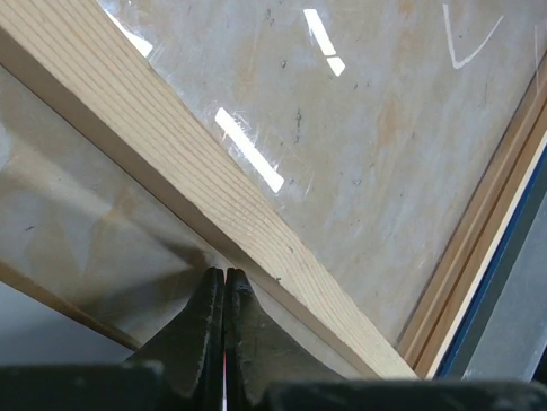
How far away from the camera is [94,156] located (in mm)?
108

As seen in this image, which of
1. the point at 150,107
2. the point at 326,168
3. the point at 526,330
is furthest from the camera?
the point at 526,330

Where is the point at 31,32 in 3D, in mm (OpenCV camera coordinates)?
(-36, -26, 69)

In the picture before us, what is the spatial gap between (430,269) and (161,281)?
212 millimetres

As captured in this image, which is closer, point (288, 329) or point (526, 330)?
point (288, 329)

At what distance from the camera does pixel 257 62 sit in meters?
0.140

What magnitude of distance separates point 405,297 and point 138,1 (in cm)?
23.1

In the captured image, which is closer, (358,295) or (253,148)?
(253,148)

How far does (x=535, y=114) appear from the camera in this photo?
0.345m

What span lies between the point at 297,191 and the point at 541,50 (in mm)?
261

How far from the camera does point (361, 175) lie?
207 millimetres

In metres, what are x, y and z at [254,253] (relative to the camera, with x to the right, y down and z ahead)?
(-0.005, 0.012, 0.124)

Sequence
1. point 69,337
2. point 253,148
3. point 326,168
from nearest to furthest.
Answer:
point 69,337 → point 253,148 → point 326,168

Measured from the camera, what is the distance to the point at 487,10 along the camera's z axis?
0.258m

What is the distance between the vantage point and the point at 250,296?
11.8 centimetres

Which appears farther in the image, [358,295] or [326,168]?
[358,295]

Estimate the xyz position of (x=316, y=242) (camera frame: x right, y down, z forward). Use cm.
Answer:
(1.6, 1.5, 19.4)

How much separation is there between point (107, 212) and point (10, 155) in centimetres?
2.8

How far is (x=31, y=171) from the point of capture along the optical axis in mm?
97

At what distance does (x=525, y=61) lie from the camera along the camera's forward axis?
1.078 ft

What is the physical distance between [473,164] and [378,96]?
137mm

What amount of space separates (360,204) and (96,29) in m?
0.154

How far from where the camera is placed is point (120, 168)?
0.114 metres
